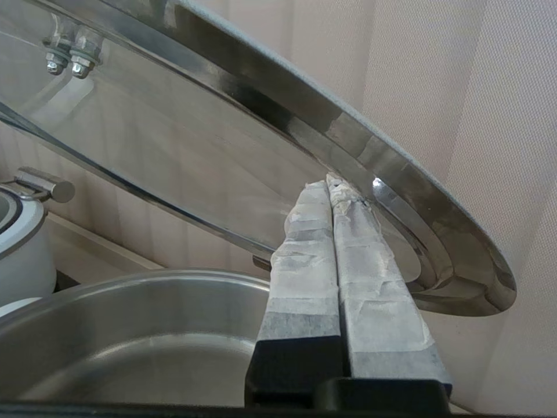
Pixel (547, 69) lies at roughly 23.0 centimetres from the camera.
When pixel (149, 221) and pixel (234, 314) are compared by distance to the camera, the closer is pixel (234, 314).
Of pixel (456, 359) and pixel (145, 257), the lower depth value goes to pixel (456, 359).
